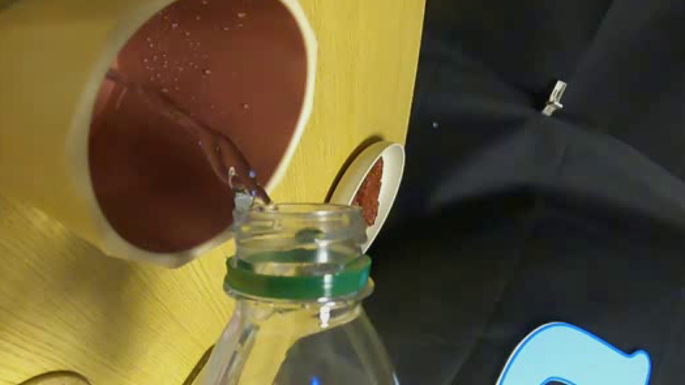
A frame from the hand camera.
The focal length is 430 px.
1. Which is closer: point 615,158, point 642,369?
point 642,369
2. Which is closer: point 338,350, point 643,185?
point 338,350
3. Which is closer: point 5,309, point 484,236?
point 5,309
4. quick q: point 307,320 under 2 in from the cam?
no
